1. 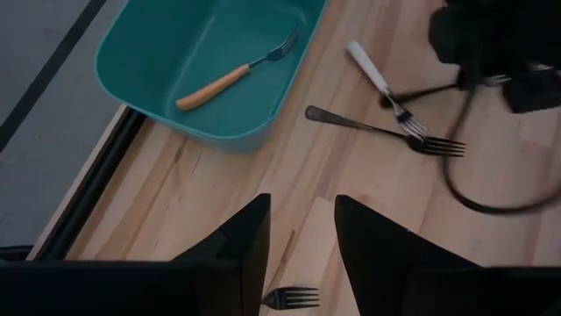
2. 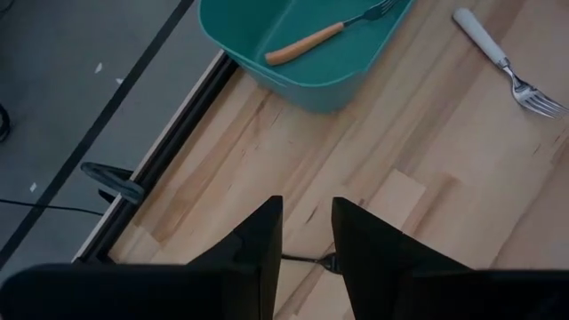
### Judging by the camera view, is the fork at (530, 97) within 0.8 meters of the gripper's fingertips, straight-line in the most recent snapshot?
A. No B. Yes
B

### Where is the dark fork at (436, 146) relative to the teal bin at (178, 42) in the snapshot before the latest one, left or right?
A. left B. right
B

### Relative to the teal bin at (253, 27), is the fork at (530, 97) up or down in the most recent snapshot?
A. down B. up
A

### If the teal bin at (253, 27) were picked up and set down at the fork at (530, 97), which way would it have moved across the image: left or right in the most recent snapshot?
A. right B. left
A

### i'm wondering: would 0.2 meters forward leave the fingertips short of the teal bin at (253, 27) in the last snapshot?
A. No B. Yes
B

